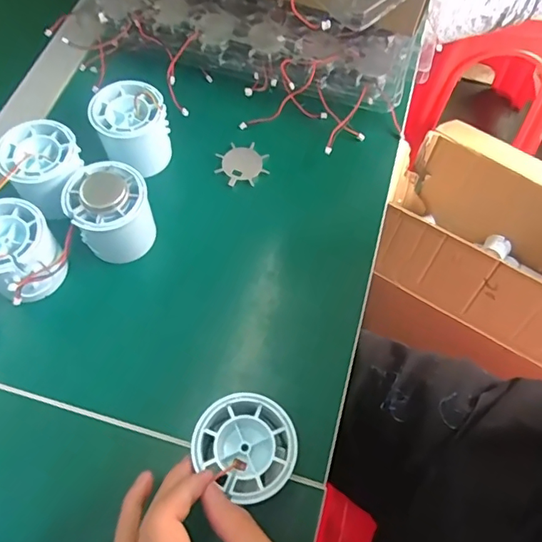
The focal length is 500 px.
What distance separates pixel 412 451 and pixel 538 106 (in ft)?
3.394

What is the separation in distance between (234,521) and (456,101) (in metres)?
1.471

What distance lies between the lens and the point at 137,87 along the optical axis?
0.386 metres

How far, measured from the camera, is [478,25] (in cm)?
83.5

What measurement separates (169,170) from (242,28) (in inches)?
5.27

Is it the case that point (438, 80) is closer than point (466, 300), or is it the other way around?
point (466, 300)

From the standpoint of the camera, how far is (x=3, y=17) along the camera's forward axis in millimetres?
637

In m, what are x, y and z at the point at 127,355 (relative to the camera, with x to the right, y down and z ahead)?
(-0.120, 0.071, 0.420)

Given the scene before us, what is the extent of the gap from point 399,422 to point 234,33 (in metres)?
0.355

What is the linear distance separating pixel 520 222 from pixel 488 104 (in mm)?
564

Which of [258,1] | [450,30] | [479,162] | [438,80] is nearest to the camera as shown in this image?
[258,1]

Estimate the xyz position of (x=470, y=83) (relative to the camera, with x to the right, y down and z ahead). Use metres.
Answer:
(0.561, -0.529, 1.413)

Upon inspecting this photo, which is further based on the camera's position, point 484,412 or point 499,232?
point 499,232

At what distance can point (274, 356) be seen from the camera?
0.442 meters

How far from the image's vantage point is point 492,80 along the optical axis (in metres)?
1.374

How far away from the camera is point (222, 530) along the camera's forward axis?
23.7cm

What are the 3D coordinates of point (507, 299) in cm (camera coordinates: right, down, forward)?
(35.4, 4.3, 75.1)

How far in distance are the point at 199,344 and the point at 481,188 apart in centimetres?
80.6

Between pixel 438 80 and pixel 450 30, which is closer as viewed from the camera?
pixel 450 30

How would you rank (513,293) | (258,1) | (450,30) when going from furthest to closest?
(450,30)
(513,293)
(258,1)

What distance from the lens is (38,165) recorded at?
35.8 centimetres

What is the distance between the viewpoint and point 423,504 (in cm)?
38.4

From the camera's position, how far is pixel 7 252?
1.077 feet
